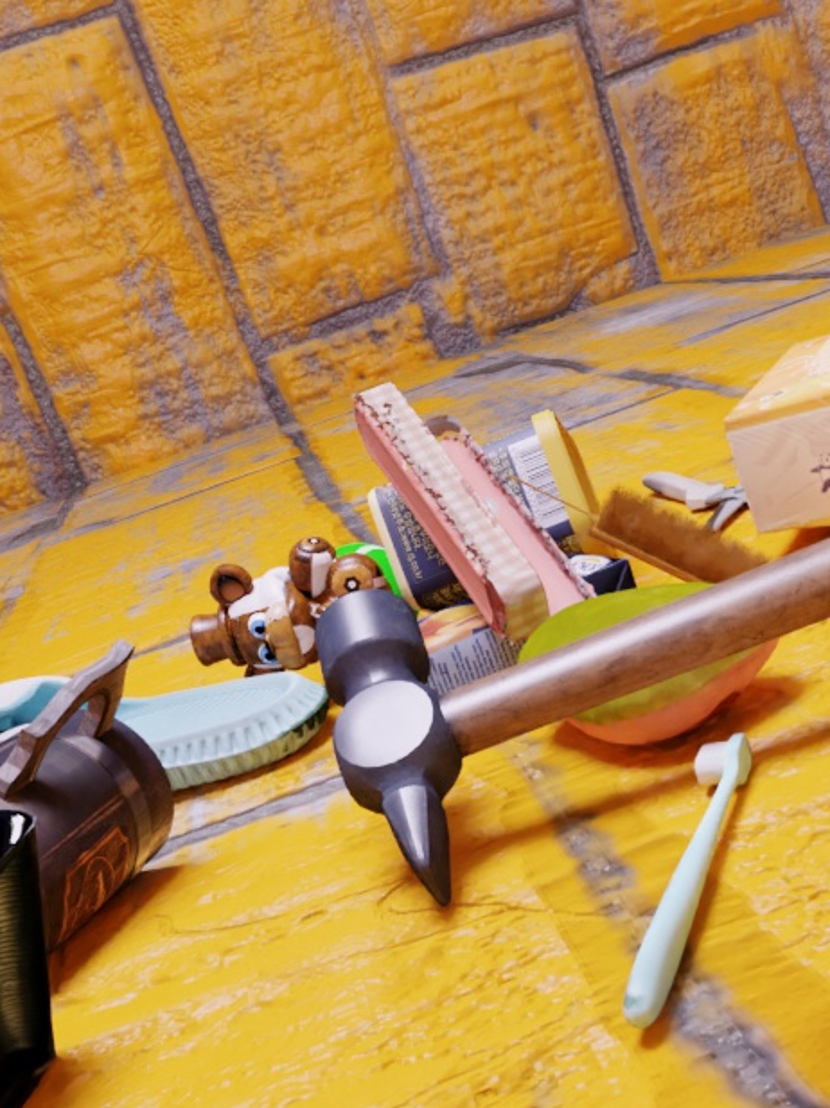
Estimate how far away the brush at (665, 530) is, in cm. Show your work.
Opposite edges: (600, 508), (742, 573)
True size parallel to the image plane ≈ 7.4 cm
Size in pixels = √((742 − 600)² + (573 − 508)²) = 156 px
Focal length ≈ 1650 px
Depth = focal length × true size / size in pixels = 1650 × 7.4 / 156 = 78.3 cm
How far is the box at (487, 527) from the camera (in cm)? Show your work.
Opposite edges: (373, 387), (548, 617)
True size parallel to the image plane ≈ 13.4 cm
Size in pixels = √((548 − 373)² + (617 − 387)²) = 289 px
Depth = focal length × true size / size in pixels = 1650 × 13.4 / 289 = 76.5 cm
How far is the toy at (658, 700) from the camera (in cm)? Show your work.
Opposite edges: (519, 659), (776, 642)
True size parallel to the image plane ≈ 10.3 cm
Size in pixels = √((776 − 519)² + (659 − 642)²) = 258 px
Depth = focal length × true size / size in pixels = 1650 × 10.3 / 258 = 65.9 cm
